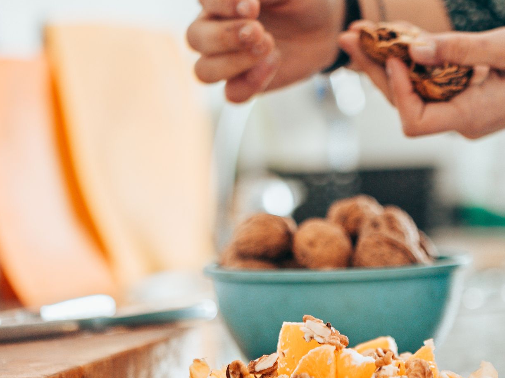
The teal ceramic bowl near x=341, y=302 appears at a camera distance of 78cm.
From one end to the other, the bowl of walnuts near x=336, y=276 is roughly 16cm.
